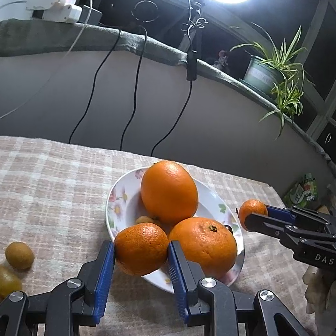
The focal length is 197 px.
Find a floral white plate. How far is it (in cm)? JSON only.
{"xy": [117, 204], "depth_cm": 21.0}
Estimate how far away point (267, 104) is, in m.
0.42
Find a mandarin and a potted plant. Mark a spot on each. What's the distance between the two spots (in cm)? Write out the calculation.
Mandarin: pixel (141, 248), depth ~ 11.4 cm
Potted plant: pixel (273, 70), depth ~ 38.5 cm
Difference in the image plane ~ 54.9 cm
Depth difference = 38.5 - 11.4 = 27.1 cm
Distance = sqrt(difference in the image plane**2 + depth difference**2) = sqrt(54.9**2 + 27.1**2) = 61.2 cm
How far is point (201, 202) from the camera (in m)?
0.28
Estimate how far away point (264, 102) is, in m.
0.42
